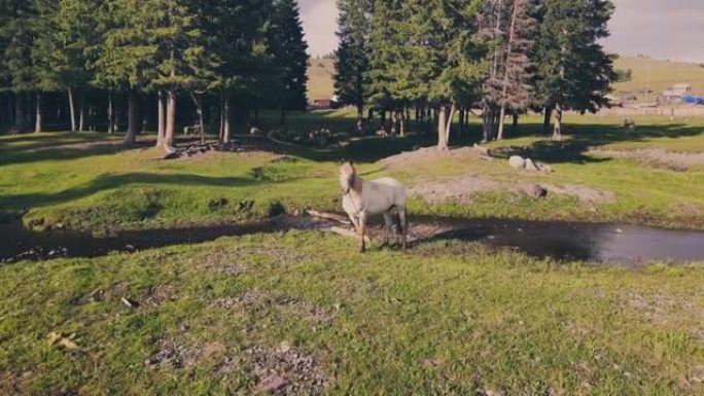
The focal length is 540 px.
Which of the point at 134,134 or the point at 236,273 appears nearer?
the point at 236,273

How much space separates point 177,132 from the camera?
76000mm

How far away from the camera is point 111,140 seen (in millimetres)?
58000

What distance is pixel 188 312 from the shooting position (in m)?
13.9

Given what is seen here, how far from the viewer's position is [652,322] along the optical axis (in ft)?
45.6

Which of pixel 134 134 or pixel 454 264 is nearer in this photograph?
pixel 454 264

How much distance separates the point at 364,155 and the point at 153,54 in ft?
83.5

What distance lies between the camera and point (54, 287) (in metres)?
15.5

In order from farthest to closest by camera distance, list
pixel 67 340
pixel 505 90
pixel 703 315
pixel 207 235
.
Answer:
pixel 505 90 > pixel 207 235 > pixel 703 315 > pixel 67 340

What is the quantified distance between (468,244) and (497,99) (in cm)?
4998

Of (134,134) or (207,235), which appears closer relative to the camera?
(207,235)

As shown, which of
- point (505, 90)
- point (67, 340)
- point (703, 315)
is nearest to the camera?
point (67, 340)

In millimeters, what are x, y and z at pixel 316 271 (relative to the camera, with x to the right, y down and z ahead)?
(-1166, 2400, 17688)

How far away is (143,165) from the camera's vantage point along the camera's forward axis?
147 ft

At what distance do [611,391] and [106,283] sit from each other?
531 inches

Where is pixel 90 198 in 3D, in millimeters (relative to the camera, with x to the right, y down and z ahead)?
(-15468, 0, 31797)

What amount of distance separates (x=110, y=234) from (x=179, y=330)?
16.1 meters

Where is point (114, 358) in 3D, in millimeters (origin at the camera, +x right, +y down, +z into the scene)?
(-5074, 3434, 11516)

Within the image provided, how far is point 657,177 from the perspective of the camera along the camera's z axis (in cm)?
4369

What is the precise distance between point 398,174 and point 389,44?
87.8ft

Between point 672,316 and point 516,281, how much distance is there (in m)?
4.34

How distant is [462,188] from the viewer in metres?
36.2

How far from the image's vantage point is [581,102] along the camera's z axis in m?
73.4
